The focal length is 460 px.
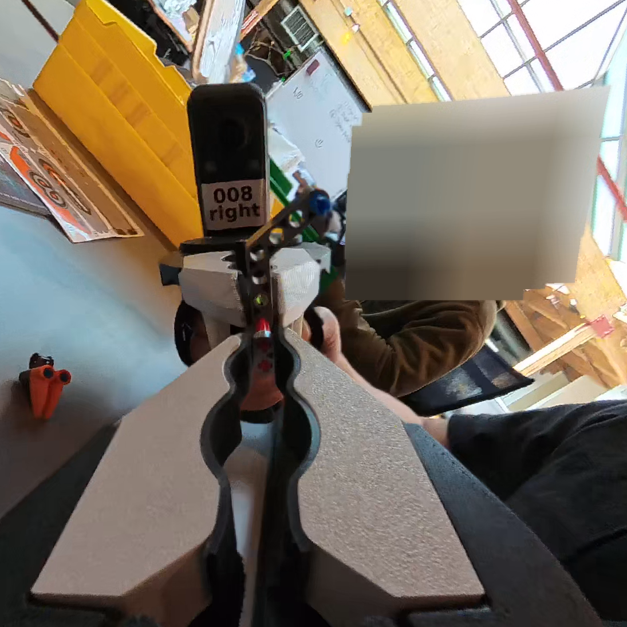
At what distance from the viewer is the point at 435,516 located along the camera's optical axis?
74mm

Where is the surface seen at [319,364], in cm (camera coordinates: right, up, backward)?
(0.1, -1.4, -11.5)

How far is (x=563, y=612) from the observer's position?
61 mm

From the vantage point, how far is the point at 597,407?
0.39 m

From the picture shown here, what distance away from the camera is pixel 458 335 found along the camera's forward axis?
104.3cm

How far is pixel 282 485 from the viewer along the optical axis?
1.054 feet

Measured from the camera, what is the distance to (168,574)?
0.198ft

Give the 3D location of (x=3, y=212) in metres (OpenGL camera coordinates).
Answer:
(-0.193, 0.060, -0.277)

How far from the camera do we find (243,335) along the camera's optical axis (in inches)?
4.98

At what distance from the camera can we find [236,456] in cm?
32.0

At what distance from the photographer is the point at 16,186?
304 mm
